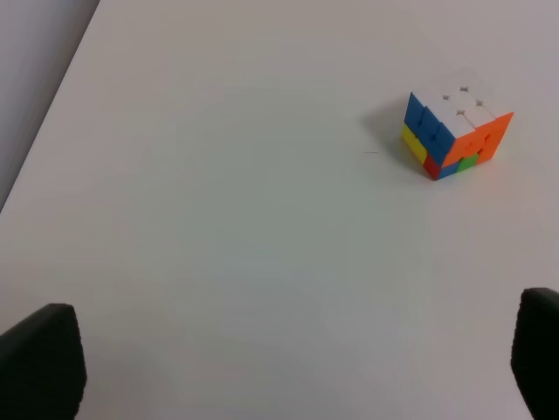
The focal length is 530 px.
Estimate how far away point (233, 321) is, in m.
0.379
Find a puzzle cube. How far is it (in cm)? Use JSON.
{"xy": [457, 122], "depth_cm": 40.0}
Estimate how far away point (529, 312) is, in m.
0.113
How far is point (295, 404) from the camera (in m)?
0.348
